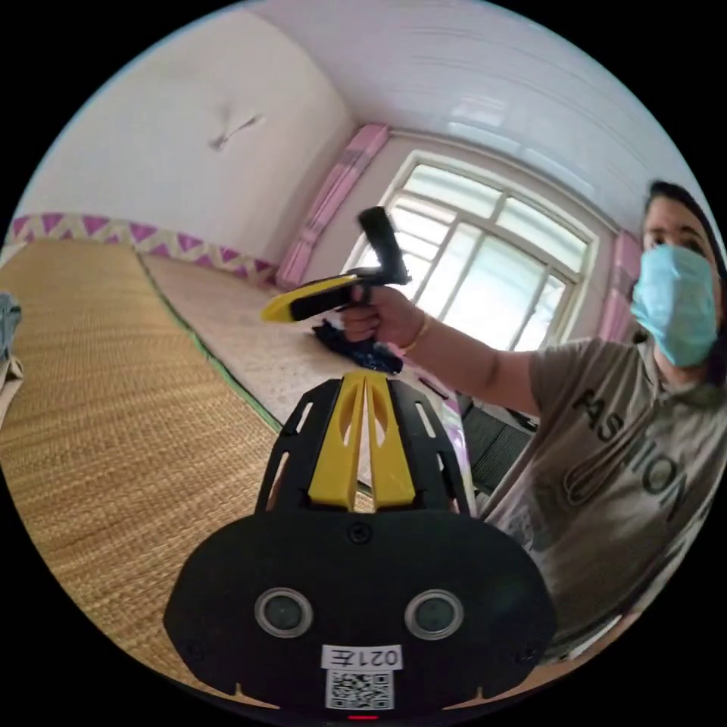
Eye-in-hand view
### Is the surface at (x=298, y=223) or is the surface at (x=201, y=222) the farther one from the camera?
surface at (x=298, y=223)

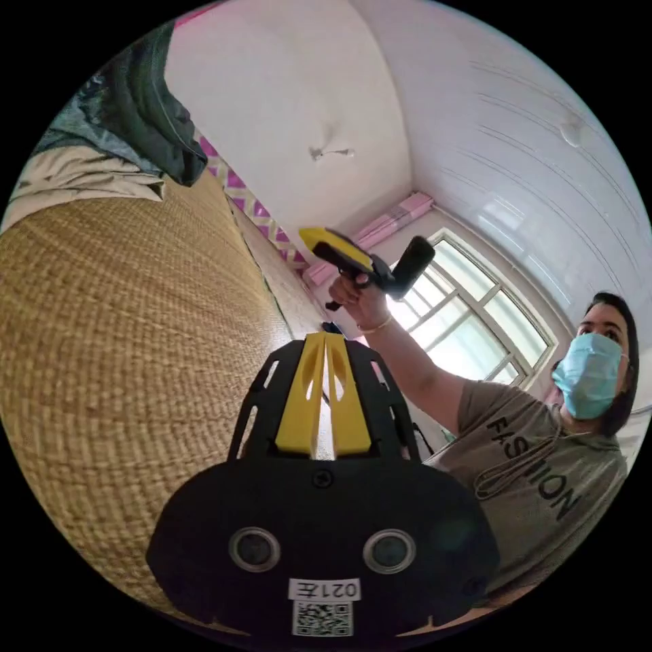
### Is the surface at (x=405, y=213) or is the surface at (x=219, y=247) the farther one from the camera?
surface at (x=405, y=213)

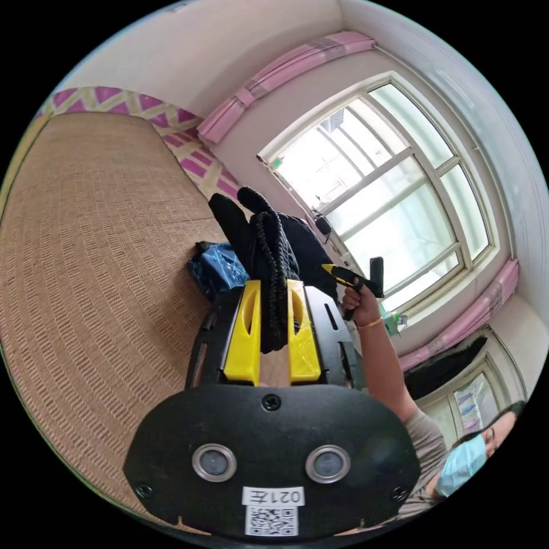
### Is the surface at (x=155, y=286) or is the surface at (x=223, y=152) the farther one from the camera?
surface at (x=223, y=152)

